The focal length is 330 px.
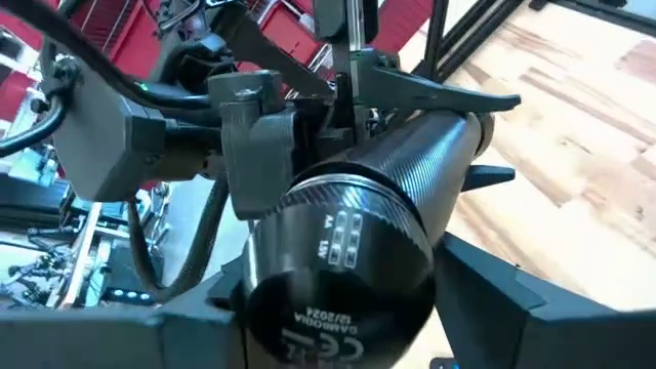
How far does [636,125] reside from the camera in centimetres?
39.4

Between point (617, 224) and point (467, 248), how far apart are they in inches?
15.85

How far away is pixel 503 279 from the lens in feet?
0.230

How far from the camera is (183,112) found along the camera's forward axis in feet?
0.546

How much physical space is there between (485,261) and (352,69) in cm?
12.4

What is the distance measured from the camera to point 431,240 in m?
0.082

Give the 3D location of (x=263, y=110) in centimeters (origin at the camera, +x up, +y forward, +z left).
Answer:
(3.4, 14.7, 2.9)

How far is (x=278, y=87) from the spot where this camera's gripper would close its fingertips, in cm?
8.3

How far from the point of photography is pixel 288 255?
62 millimetres

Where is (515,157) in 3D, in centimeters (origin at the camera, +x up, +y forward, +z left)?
(4.4, 48.8, -27.4)

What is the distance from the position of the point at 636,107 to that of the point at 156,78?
52.1 cm

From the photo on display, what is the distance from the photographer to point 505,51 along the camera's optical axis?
1.903 feet

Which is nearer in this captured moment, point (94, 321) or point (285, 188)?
point (94, 321)

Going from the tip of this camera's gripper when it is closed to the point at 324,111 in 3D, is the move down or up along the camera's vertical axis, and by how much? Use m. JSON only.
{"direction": "up", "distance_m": 0.059}

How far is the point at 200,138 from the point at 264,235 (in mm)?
126

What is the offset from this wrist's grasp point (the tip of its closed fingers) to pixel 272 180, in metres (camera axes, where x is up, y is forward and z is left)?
(0.022, 0.040, 0.036)

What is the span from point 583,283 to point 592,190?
0.375 feet

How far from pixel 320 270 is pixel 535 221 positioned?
0.474 metres

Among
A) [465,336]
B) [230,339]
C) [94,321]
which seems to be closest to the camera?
[94,321]

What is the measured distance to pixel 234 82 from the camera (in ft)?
0.486

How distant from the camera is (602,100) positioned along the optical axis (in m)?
0.432

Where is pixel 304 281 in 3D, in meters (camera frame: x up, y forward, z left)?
(-0.017, 0.060, 0.005)

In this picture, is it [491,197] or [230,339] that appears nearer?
[230,339]

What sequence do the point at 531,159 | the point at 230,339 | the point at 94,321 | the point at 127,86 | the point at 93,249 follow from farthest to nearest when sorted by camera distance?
the point at 93,249, the point at 531,159, the point at 127,86, the point at 230,339, the point at 94,321

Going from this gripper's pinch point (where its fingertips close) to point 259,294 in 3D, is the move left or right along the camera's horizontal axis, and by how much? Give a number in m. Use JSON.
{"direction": "left", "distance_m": 0.024}

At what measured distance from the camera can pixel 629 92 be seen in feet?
1.356

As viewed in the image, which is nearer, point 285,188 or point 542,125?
point 285,188
